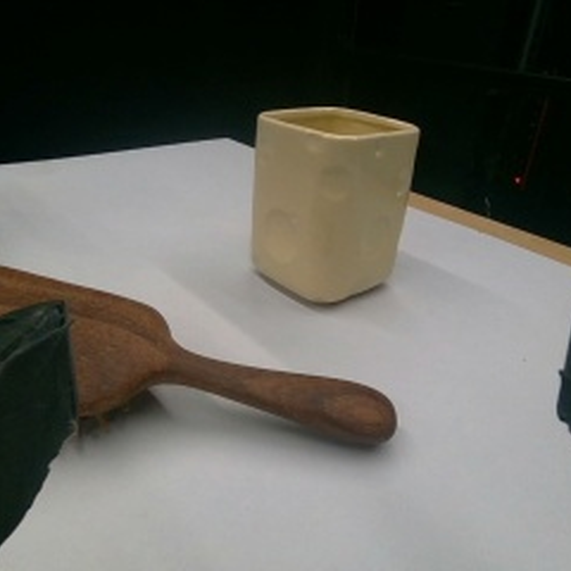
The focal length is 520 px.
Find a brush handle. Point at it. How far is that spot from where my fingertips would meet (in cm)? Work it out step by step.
Where the fingertips would meet: at (311, 315), depth ≈ 11.2 cm
Brush handle: at (331, 405), depth ≈ 21.9 cm
Forward = object depth − fingertip depth = 21.9 − 11.2 = 10.7 cm
Right of the fingertips ≈ 1.7 cm
Down from the fingertips ≈ 4.4 cm
Distance = √(forward² + right² + down²) = √(10.7² + 1.7² + 4.4²) = 11.7 cm
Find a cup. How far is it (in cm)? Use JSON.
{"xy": [331, 151], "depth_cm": 28.3}
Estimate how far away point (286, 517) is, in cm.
19.6
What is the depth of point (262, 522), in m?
0.193
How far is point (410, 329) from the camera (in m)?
0.320
